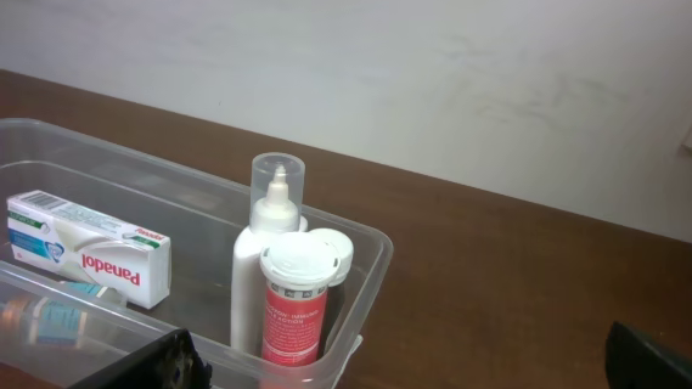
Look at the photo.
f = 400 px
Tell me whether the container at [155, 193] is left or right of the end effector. Easy: left.
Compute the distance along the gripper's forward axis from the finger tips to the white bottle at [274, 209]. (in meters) Approximately 0.137 meters.
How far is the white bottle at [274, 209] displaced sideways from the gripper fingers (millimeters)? From here, 66 millimeters to the left.
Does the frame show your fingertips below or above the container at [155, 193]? In the frame, the fingertips are below the container at [155, 193].
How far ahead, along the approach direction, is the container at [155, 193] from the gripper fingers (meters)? About 0.196 meters.
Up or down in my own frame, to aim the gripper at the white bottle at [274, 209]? It's down in the gripper's frame.
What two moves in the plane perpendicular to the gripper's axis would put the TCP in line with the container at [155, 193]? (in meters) It's 0.173 meters to the left and 0.041 meters down.
